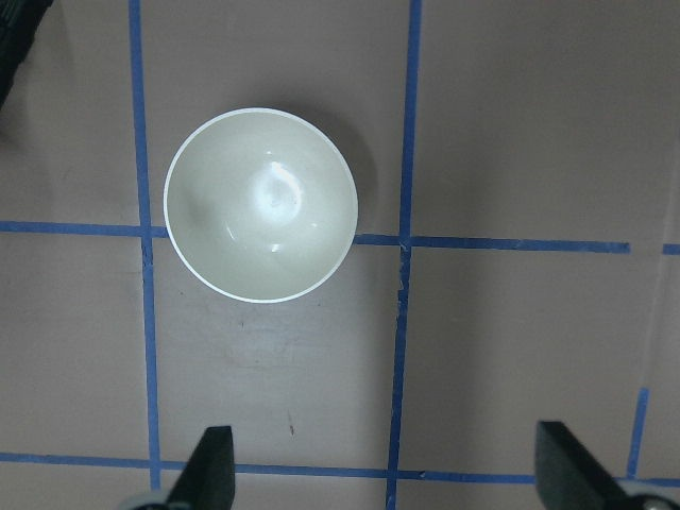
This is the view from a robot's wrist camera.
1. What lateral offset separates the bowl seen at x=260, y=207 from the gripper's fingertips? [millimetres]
Approximately 90 millimeters left.
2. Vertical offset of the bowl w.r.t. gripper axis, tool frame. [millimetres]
Approximately 69 millimeters up.
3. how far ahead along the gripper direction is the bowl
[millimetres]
Around 299 millimeters forward.
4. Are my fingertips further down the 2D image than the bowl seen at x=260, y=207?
Yes.
